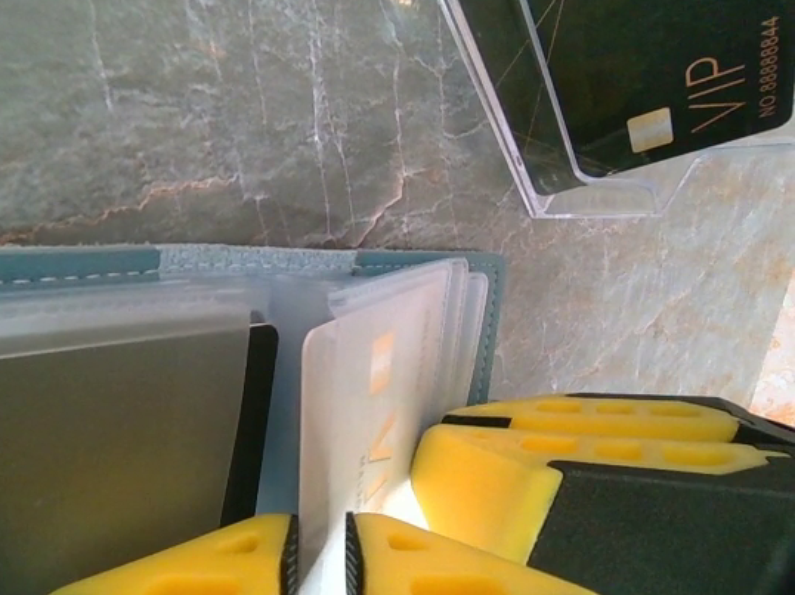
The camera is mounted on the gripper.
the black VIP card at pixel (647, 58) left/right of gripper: Right
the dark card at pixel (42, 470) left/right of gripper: Left
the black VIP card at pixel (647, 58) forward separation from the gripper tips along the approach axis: 6.2cm
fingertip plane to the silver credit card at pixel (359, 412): 1.5cm
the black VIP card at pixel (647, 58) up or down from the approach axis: Up
